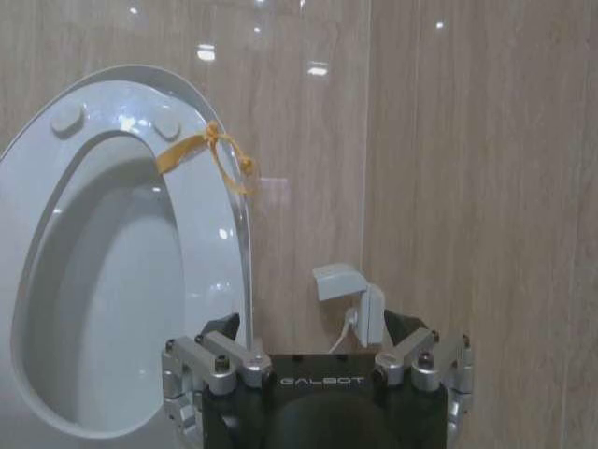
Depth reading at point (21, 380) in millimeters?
381 millimeters
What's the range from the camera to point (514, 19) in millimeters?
350 millimeters
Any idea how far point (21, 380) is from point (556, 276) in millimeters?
621 millimeters
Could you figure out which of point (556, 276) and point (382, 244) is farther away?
point (382, 244)
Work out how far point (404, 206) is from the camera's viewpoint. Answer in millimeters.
591 millimeters
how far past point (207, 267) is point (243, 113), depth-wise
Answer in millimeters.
368 millimeters
